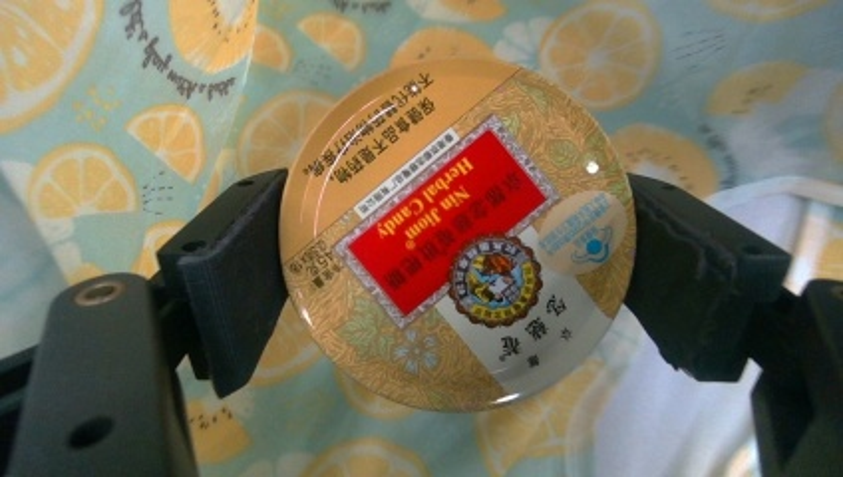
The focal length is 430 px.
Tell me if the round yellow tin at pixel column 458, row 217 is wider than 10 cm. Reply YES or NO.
NO.
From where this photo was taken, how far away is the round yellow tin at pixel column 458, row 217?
0.08 m.
